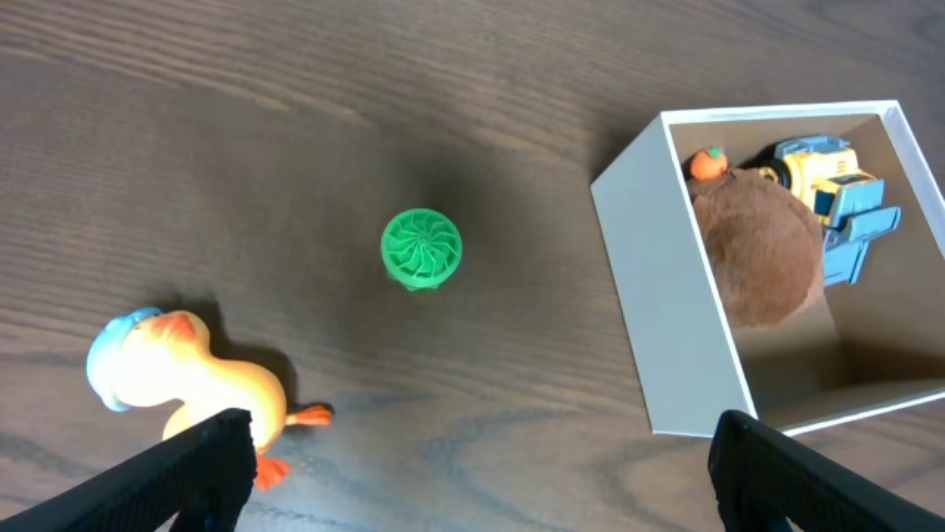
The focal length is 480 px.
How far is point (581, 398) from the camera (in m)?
0.33
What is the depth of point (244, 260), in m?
0.31
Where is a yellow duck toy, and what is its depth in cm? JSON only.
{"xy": [152, 364], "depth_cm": 24.1}
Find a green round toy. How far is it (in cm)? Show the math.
Pixel: (421, 243)
Opposite edges: (392, 277), (448, 220)
Apparent span = √((448 − 392)² + (277 − 220)²) = 80 px
Real span ≈ 5.1 cm
Depth = focal length × real span ÷ apparent span = 480 × 5.1 ÷ 80 = 30.6 cm
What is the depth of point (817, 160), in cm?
32.3
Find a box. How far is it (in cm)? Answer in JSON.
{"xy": [845, 364], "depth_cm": 37.3}
